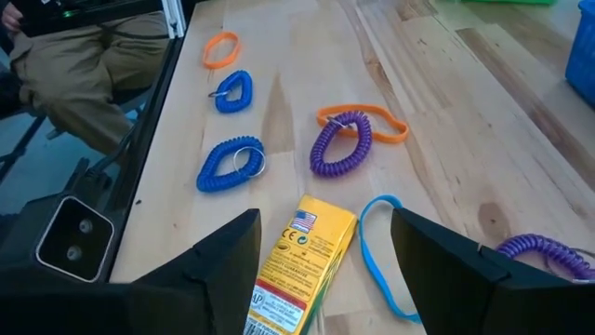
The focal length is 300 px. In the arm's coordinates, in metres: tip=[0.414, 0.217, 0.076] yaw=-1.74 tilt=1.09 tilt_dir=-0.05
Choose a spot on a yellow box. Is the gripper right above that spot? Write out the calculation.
Yellow box: pixel (302, 261)
Spot straight below the gripper: (353, 292)
Error right in the image ≈ -0.026 m
Error up in the image ≈ 0.015 m
Image right, in the arm's axes = (cos(yaw), sin(yaw)) = (cos(-1.74), sin(-1.74)) = (-0.168, -0.986)
Image up, in the arm's axes = (-sin(yaw), cos(yaw)) = (0.986, -0.168)
Move = error right × image right + error up × image up = -0.026 × (-0.168, -0.986) + 0.015 × (0.986, -0.168) = (0.019, 0.023) m
Goal = tip + move = (0.414, 0.217) + (0.019, 0.023) = (0.433, 0.240) m
Length of the move = √(0.019² + 0.023²) = 0.030 m
Lined up (within 0.02 m)? 0.030 ≥ 0.02, so no
